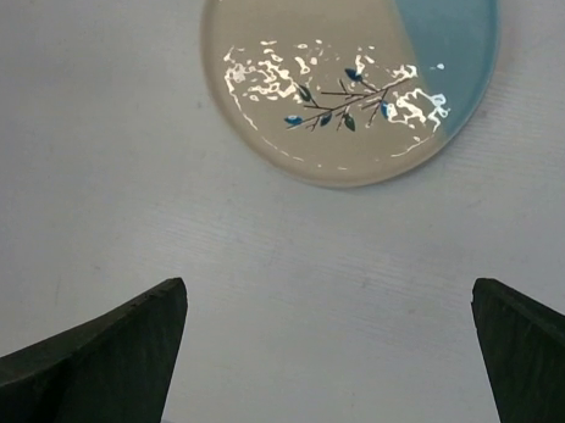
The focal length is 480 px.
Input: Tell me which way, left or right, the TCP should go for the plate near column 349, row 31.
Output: right
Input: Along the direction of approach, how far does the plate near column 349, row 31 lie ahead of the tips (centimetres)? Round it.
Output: 24 centimetres
